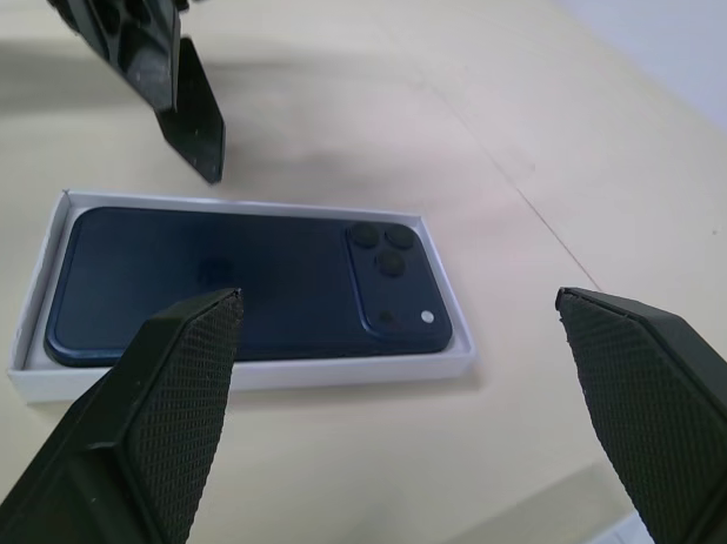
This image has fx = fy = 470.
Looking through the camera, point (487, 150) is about 37.2 centimeters away.
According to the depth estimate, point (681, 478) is 6.4 centimeters from the camera.
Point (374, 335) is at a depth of 20.3 centimeters.
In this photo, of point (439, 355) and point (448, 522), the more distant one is point (439, 355).
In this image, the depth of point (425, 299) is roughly 22.3 centimeters.
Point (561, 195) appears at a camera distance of 35.1 centimeters.
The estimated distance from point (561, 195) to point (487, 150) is 6.7 centimeters.
